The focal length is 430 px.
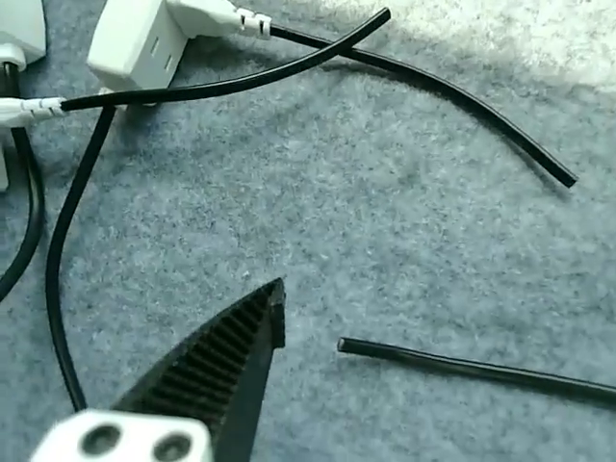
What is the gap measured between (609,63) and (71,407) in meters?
0.242

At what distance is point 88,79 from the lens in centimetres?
18.9

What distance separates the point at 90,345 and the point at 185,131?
92 mm

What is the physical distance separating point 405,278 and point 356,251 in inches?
0.79

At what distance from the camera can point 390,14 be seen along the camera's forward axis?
16.5 cm

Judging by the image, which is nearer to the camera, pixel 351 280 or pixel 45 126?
pixel 351 280

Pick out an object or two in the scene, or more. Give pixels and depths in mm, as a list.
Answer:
- white plug (217,14): 164 mm

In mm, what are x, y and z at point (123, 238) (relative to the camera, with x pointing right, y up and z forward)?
(-74, -2, 175)

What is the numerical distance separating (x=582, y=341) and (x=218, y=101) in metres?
0.161

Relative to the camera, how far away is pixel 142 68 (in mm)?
163

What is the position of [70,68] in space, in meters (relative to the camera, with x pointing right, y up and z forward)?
(-0.104, 0.072, 0.191)

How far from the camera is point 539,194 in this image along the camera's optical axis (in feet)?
0.511

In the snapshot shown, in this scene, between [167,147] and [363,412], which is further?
[167,147]

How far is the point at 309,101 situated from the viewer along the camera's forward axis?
0.569ft

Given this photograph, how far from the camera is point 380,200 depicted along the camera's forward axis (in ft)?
0.533

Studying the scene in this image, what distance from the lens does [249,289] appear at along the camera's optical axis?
0.165m

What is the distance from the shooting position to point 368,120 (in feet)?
0.554
